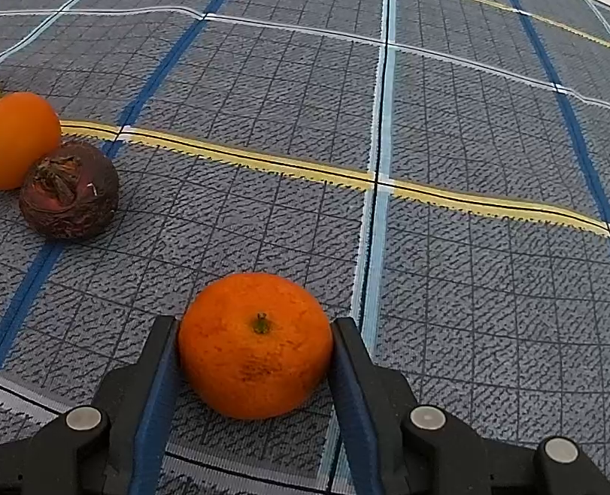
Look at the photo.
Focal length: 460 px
For this image, determine the depth of the orange @ <255, 355>.
=> Approximately 100 millimeters.
What distance is pixel <536, 65> from the camera at?
=> 239 millimeters from the camera.
how much deeper in the frame is pixel <261, 62> than pixel <69, 197>
=> Around 80 millimeters deeper.
Of pixel <411, 138> and pixel <592, 413>, which sits deeper in the scene?
=> Pixel <411, 138> is deeper.
please estimate depth for pixel <271, 421>
=> 116 millimeters from the camera.
Determine whether pixel <152, 433> is located at a distance greater than 200 millimeters from the camera. Answer yes or no.
=> no
What's the 3D distance the orange @ <255, 355> to pixel <69, 197>?
=> approx 79 millimeters
